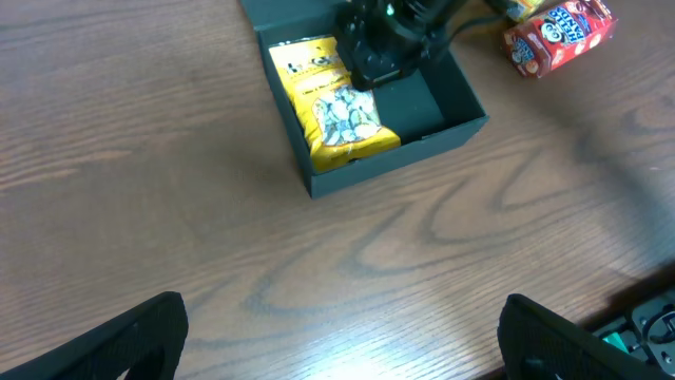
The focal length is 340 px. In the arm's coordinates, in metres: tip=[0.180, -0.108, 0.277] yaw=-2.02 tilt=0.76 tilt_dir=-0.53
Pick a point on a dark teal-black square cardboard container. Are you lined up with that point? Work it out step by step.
Dark teal-black square cardboard container: at (429, 109)
Spot straight below the gripper: (316, 301)
Offset right in the picture ≈ 0.139 m
Offset up in the picture ≈ 0.240 m
Picture right, in the arm's axes = (cos(yaw), sin(yaw)) = (cos(-2.02), sin(-2.02)) = (-0.434, -0.901)
Picture up, in the arm's axes = (-sin(yaw), cos(yaw)) = (0.901, -0.434)
Move = offset right · picture right + offset up · picture up = 0.139 · (-0.434, -0.901) + 0.240 · (0.901, -0.434) = (0.156, -0.229) m
Target = tip + move = (0.180, -0.108) + (0.156, -0.229) = (0.336, -0.337) m
Distance to move = √(0.156² + (-0.229)²) = 0.277 m
Lined up (within 0.02 m)? 0.277 ≥ 0.02, so no
